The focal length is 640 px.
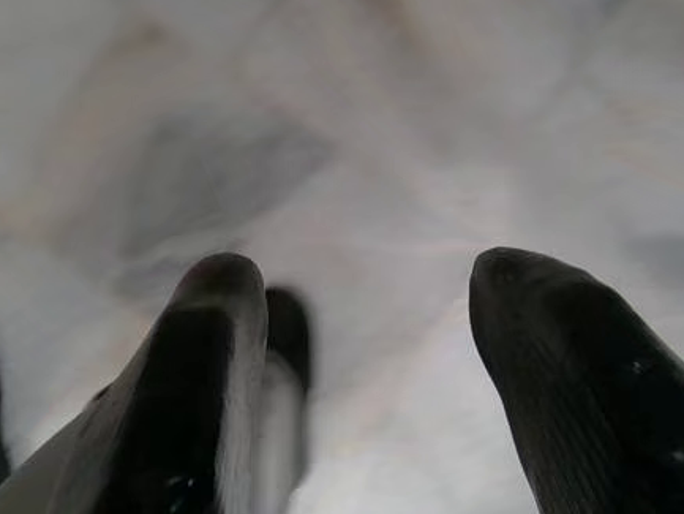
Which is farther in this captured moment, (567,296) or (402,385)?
(402,385)

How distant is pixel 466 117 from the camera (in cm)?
65.9

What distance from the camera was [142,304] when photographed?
0.658 metres

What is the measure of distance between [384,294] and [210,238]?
0.188 meters

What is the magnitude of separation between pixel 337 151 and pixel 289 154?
4.9 cm

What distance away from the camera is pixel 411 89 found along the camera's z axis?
2.155 feet

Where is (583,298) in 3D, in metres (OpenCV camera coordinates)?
(0.028, 0.005, 0.077)

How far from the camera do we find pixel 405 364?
0.652 m

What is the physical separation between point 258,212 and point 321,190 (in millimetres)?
69

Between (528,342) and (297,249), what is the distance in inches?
22.78

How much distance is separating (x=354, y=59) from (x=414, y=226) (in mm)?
185

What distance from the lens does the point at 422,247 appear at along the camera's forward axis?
0.654 metres

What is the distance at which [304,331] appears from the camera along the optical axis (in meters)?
0.649

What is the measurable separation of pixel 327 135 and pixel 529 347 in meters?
0.592

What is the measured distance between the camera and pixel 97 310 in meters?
0.657

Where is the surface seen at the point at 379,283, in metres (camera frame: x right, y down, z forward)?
(0.038, 0.027, 0.653)

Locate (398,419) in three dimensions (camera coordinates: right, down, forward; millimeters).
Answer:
(56, 163, 652)

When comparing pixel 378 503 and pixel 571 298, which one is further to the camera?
pixel 378 503

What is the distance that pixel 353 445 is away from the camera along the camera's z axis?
65.1 cm

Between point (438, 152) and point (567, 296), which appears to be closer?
point (567, 296)

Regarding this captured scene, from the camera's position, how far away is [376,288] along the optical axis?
65.3 cm
